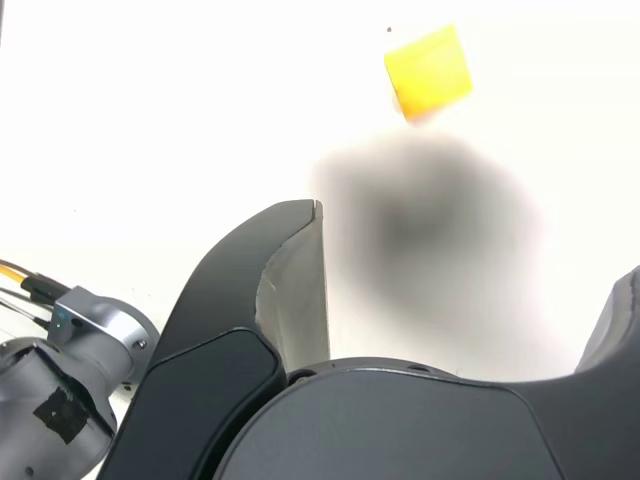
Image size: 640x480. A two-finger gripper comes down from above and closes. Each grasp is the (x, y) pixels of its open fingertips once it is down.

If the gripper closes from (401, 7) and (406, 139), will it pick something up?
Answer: Yes

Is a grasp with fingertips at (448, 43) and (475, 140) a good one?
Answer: No

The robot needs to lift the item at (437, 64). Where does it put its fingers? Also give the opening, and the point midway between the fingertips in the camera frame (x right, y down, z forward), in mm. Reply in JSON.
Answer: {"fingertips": [[377, 95], [479, 48]], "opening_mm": 67, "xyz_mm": [70, -108, 249]}

